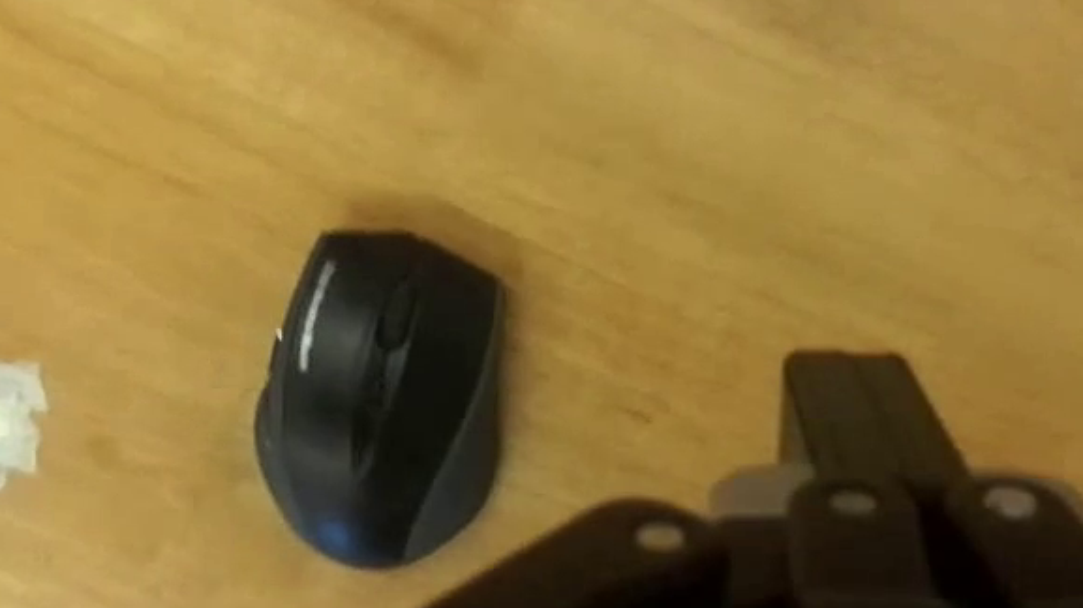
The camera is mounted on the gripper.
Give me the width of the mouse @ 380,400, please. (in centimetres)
roughly 6.7 cm
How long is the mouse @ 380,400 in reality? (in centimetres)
roughly 10.1 cm
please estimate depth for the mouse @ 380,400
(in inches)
roughly 14.9 in
